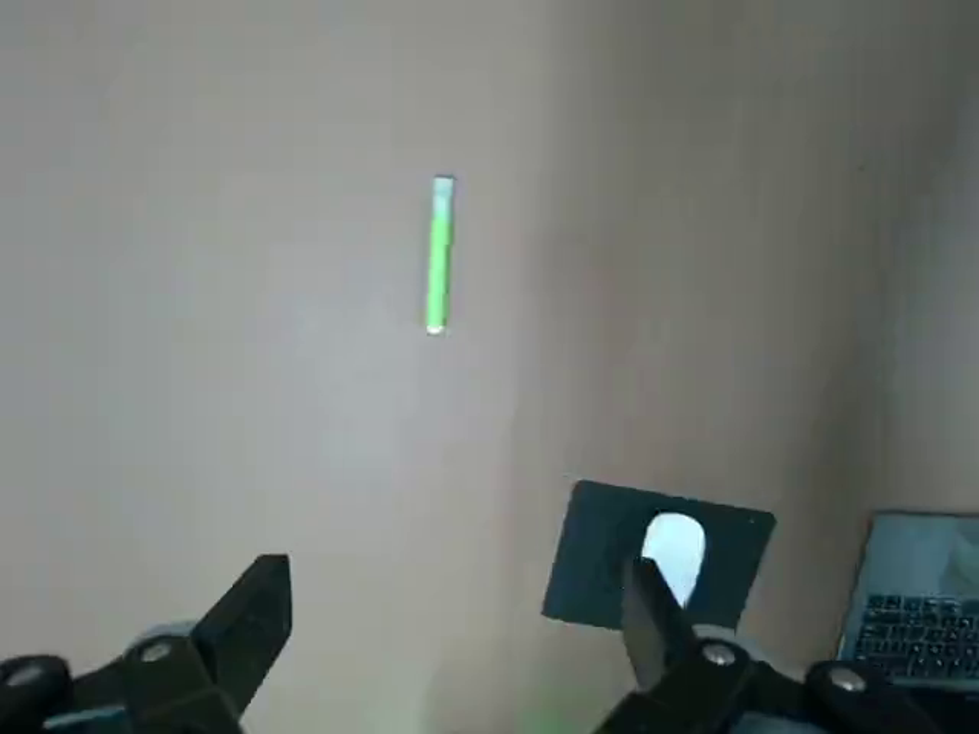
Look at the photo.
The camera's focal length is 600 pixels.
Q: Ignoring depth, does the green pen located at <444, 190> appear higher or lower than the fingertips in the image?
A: Higher.
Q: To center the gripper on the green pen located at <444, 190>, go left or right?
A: Left.
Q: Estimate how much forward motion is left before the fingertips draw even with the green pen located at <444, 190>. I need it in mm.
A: Around 371 mm.
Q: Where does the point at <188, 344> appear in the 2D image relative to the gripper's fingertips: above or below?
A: Above.
